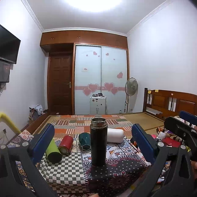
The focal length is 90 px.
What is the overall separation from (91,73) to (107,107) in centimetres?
100.9

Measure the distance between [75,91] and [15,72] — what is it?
5.142 ft

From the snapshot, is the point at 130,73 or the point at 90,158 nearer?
the point at 90,158

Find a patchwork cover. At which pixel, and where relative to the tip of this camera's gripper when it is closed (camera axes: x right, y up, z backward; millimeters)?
(87, 121), offset (-156, -307, -1218)

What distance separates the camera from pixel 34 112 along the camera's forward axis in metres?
1.691

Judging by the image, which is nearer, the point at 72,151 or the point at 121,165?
the point at 121,165

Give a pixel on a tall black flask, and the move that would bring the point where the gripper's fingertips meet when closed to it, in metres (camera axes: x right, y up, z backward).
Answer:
[98,142], offset (0.010, -0.122, -0.173)

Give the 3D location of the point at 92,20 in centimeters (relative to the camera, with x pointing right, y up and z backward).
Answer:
(-11.4, 194.5, -169.4)

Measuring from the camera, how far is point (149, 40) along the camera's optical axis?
1.467 meters

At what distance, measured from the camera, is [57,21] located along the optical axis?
157.5 cm

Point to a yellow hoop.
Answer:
(0, 128)

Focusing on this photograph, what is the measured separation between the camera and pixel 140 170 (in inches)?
10.81

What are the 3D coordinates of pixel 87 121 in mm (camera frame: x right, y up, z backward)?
(-153, -347, -1335)

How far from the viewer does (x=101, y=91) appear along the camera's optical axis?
249.6cm

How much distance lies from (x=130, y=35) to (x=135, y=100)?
6.172ft

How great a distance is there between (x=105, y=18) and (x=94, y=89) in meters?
1.897

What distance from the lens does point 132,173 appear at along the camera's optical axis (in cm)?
26.8

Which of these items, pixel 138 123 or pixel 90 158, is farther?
pixel 138 123

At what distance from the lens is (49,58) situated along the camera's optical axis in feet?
8.613

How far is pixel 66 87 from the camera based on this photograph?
113.04 inches

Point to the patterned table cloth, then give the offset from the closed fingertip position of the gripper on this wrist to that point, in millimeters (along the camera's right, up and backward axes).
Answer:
[66,171], offset (-115, -257, -137)
